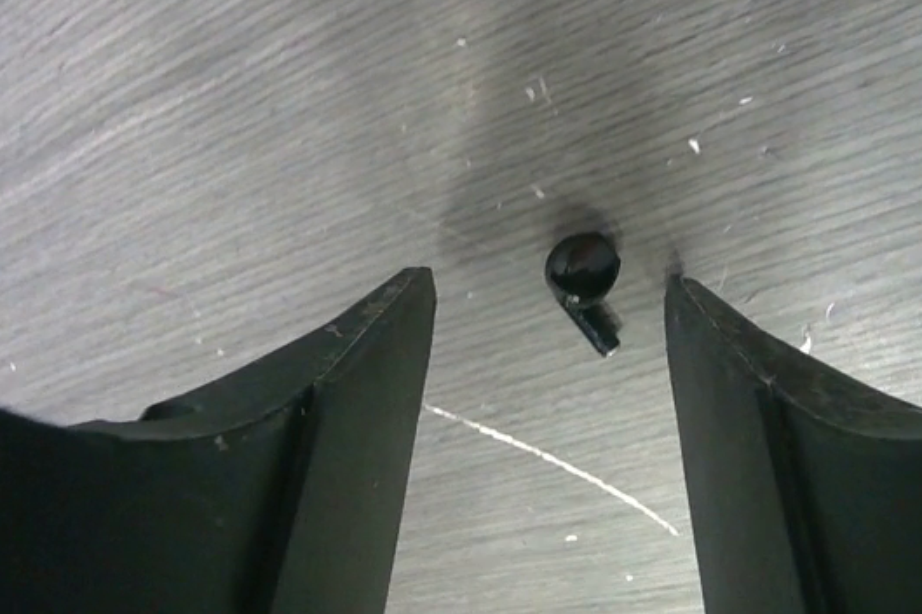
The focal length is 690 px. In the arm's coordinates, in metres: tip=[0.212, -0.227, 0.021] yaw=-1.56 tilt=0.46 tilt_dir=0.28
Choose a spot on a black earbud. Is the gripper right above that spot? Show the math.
Black earbud: at (581, 267)
Where the gripper would land: (546, 283)
Offset right in the picture ≈ 0.008 m
Offset up in the picture ≈ 0.005 m
Picture right, in the arm's axes = (cos(yaw), sin(yaw)) = (cos(-1.56), sin(-1.56)) = (0.011, -1.000)
Picture up, in the arm's axes = (-sin(yaw), cos(yaw)) = (1.000, 0.011)
Move = offset right × picture right + offset up × picture up = 0.008 × (0.011, -1.000) + 0.005 × (1.000, 0.011) = (0.005, -0.008) m
New position = tip + move = (0.212, -0.227) + (0.005, -0.008) = (0.217, -0.235) m
Distance to move = √(0.005² + (-0.008)²) = 0.009 m
Lined up (within 0.02 m)? 0.009 < 0.02, so yes
